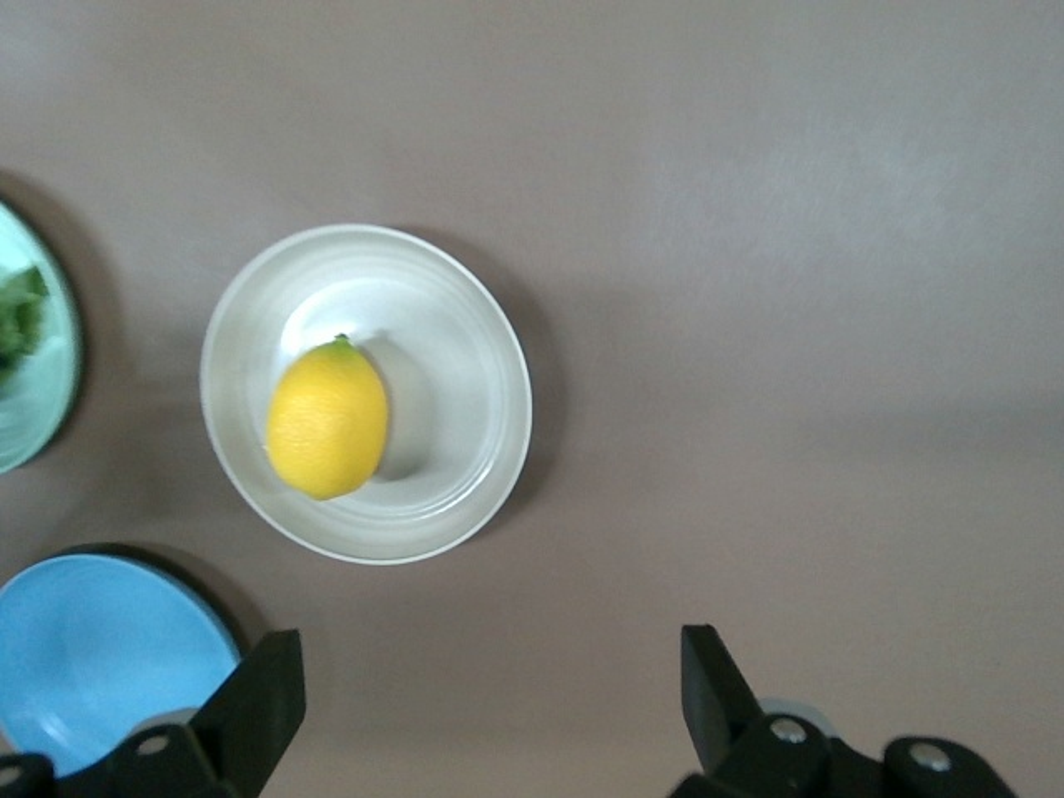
I'd like to know the width of the plate at column 368, row 283. Reply in plain English.
The breadth of the plate at column 368, row 283 is about 201 mm.
How broad is the lemon? Reply in plain English.
From the image, the width of the lemon is estimated at 71 mm.
please estimate depth for the plate at column 368, row 283
Reply in plain English.
The camera sees the plate at column 368, row 283 at a depth of 373 mm.
